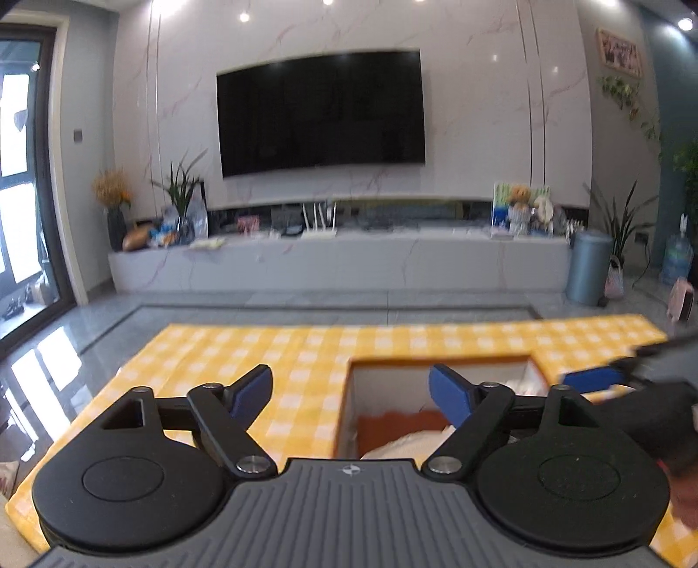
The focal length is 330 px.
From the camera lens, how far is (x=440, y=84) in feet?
5.096

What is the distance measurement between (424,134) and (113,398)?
1766 millimetres

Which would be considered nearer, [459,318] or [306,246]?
[459,318]

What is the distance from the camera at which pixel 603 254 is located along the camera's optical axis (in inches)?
53.72

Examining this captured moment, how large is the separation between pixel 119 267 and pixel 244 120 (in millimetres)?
1380

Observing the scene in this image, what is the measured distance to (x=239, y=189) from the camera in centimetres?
192.5

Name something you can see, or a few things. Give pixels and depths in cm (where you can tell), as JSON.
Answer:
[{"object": "yellow checked table", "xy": [262, 358]}, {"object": "glass door", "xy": [22, 175]}, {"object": "wall TV", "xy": [321, 109], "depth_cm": 160.1}, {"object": "blue-grey bin", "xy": [589, 267], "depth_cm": 142.8}, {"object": "long white TV bench", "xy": [340, 262], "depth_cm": 178.8}]

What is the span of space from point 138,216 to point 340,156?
159.4 centimetres

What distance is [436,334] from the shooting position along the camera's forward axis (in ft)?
1.970

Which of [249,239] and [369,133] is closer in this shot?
[369,133]

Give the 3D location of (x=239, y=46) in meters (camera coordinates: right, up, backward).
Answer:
(-0.694, 1.546, -1.531)

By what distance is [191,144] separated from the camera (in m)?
1.811

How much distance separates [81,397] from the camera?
961 millimetres

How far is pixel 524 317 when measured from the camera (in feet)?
4.714

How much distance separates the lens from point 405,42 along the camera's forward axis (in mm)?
1466

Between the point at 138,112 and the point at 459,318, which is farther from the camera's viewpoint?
the point at 138,112

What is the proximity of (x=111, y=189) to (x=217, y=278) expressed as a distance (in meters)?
1.070

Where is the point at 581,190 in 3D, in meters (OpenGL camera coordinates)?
(1.528, 0.673, -1.673)
